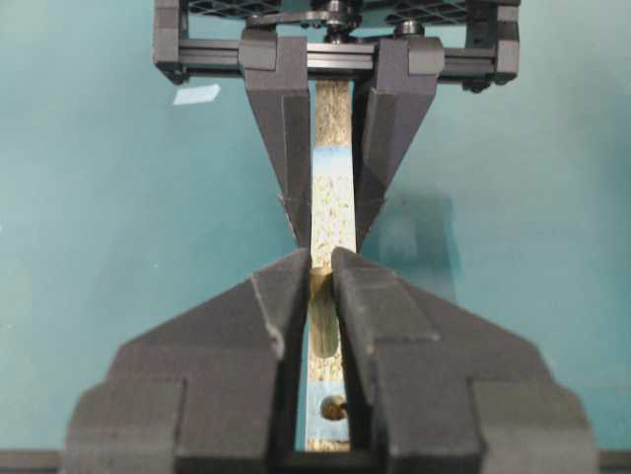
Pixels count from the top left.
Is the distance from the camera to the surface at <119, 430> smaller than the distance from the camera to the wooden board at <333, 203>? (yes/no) Yes
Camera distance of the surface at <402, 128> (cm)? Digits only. 28.2
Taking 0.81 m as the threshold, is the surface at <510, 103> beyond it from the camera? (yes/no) No
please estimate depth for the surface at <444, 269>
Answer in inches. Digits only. 11.4
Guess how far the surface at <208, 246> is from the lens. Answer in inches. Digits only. 11.4
